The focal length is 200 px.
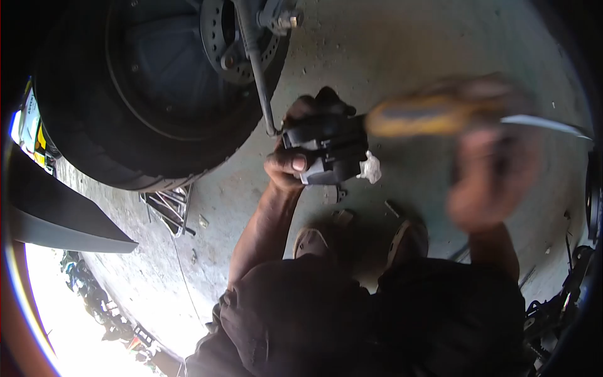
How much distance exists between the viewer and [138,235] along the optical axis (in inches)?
26.87

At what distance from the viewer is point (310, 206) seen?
477 mm

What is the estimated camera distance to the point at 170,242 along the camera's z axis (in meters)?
0.63

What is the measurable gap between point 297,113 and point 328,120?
0.04 m

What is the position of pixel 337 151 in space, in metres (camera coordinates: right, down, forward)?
(0.031, -0.040, 0.177)

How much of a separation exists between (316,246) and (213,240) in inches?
13.63

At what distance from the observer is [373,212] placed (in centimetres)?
44.4

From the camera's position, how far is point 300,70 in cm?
38.1

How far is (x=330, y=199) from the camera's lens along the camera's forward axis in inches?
17.88

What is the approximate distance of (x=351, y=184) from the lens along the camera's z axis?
1.443ft

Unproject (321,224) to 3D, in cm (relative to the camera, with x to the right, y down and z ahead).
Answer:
(4.2, 7.3, 46.9)

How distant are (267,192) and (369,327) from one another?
0.46 metres

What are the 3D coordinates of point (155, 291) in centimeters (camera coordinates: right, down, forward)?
(-91.2, 59.4, 81.7)

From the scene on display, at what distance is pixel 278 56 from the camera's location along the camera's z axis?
307 millimetres

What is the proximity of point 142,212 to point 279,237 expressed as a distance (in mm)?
734

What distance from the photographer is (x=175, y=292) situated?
0.74 m

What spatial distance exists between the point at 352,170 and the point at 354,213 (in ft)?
0.93
